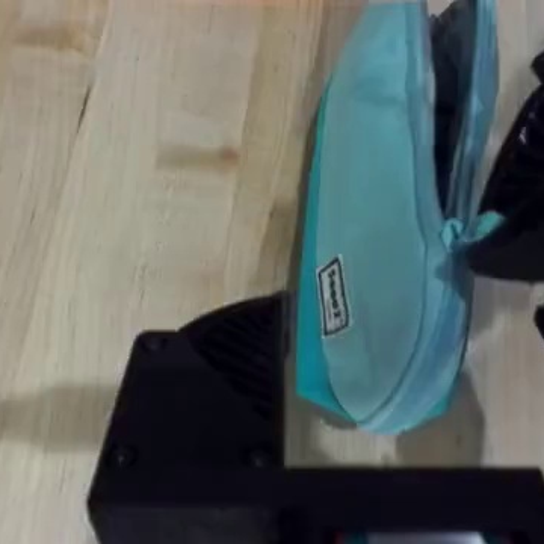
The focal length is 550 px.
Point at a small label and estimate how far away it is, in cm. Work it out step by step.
Position in the image: (334, 309)
Edges: (327, 264), (337, 333)
Size in pixels = √((337 - 327)² + (333 - 264)²) = 70 px
Physical size ≈ 3.4 cm
Distance = focal length × physical size / size in pixels = 550 × 3.4 / 70 = 26.7 cm
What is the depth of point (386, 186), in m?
0.235
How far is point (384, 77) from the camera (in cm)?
25.3
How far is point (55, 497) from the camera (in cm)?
25.6
